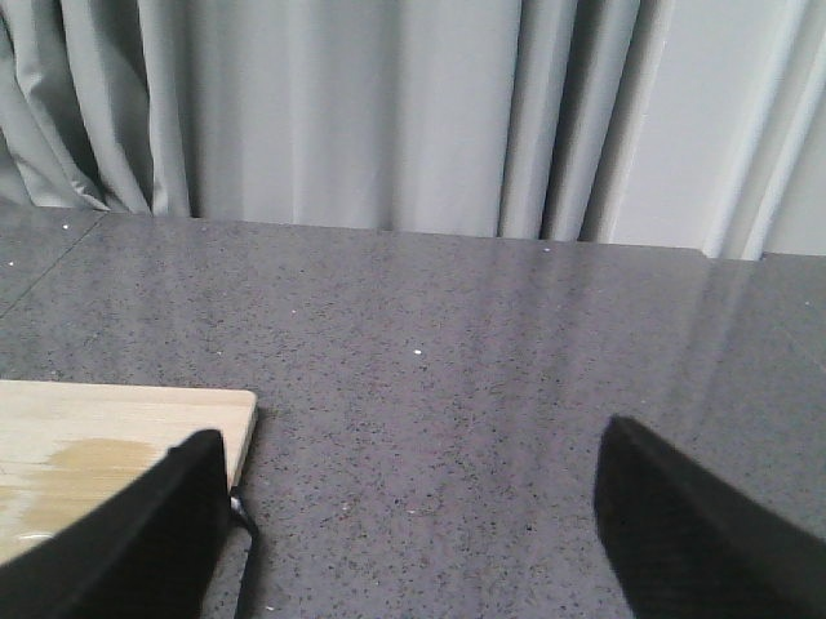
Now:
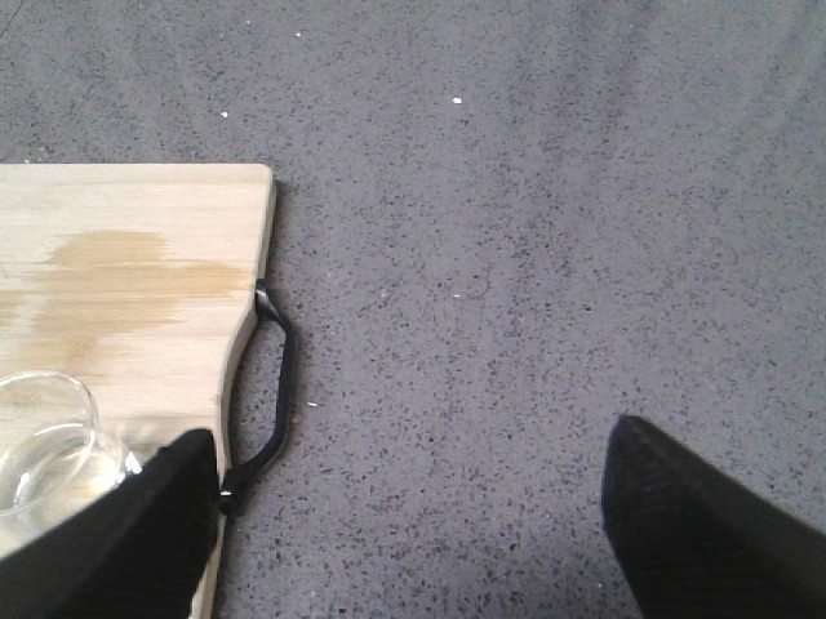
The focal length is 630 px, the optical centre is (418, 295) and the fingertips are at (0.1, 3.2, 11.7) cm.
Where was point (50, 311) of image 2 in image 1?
[39, 505]
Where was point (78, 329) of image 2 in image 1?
[61, 522]
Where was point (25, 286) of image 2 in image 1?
[19, 483]
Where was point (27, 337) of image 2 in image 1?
[13, 527]
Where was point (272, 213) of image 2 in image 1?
[252, 432]
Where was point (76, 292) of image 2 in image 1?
[67, 490]
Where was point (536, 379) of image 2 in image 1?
[482, 591]
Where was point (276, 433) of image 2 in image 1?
out of view
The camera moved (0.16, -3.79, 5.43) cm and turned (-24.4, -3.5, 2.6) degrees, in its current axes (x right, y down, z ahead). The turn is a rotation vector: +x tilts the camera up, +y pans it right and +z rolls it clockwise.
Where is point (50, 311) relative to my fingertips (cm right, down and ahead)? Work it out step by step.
Match in image 1: (39, 505)
Lens distortion: small
With the camera's turn undone = (39, 505) rotated by (24.4, 3.5, -2.6) degrees = (110, 242)
Parallax in y = 242 - 311 = -69 px
Pixels from centre = 242 - 295 = -53 px
Depth = (focal length · move down - pixels from centre · move ahead) / parallax = (630 · (-3.79) - (-53) · 5.43) / (-69) = (-2387.7 - (-287.79)) / (-69) = -2099.91 / (-69) = 30.4 cm
Right of the camera ≈ -17.5 cm
Down from the camera ≈ 0.7 cm
Offset = (right, down, depth) - fingertips = (-17.5, 0.7, 30.4) - (0.1, 3.2, 11.7) = (-17.6, -2.5, 18.7) cm
Between the fingers? no
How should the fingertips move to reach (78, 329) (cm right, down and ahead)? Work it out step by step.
Match in image 1: (61, 522)
Lens distortion: small
With the camera's turn undone = (61, 522) rotated by (24.4, 3.5, -2.6) degrees = (134, 256)
Parallax in y = 256 - 329 = -73 px
Pixels from centre = 256 - 295 = -39 px
Depth = (focal length · move down - pixels from centre · move ahead) / parallax = (630 · (-3.79) - (-39) · 5.43) / (-73) = (-2387.7 - (-211.77)) / (-73) = -2175.93 / (-73) = 29.8 cm
Right of the camera = (x - centre x) · depth / focal length = (78 - 418) · 29.8 / 630 = -16.1 cm
Down from the camera = (y - centre y) · depth / focal length = (329 - 295) · 29.8 / 630 = 1.6 cm
Offset = (right, down, depth) - fingertips = (-16.1, 1.6, 29.8) - (0.1, 3.2, 11.7) = (-16.2, -1.6, 18.1) cm
Between the fingers? no
